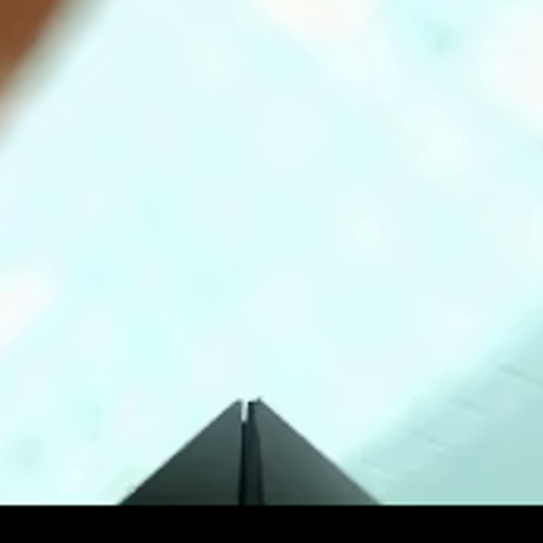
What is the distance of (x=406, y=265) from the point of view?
0.479 meters

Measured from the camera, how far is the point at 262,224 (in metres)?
0.527

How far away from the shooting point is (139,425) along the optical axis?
545 mm

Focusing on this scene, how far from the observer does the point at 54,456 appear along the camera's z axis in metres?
0.571

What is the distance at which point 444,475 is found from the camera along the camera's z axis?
1.442 ft

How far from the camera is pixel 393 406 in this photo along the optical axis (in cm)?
46.1

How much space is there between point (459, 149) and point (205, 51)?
0.726 feet

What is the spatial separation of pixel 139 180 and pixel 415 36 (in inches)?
9.30

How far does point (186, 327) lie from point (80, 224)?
136 mm

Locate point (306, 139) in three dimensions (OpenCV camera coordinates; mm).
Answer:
(25, -96, 526)

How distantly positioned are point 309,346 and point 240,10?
272 millimetres

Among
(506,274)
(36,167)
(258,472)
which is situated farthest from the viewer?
(36,167)

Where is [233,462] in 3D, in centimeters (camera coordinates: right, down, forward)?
(-0.8, 4.1, 15.4)

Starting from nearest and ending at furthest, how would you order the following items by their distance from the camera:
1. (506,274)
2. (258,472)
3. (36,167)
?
(258,472)
(506,274)
(36,167)

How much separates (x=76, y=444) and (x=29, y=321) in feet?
0.366

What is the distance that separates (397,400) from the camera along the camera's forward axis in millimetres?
461

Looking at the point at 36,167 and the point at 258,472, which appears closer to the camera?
the point at 258,472

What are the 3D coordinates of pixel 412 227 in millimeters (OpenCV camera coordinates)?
(94, -29, 482)

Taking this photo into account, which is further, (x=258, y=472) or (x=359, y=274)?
(x=359, y=274)

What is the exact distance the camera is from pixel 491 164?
0.470 m

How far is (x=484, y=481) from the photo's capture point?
0.432 metres

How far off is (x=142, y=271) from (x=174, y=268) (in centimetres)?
2.9
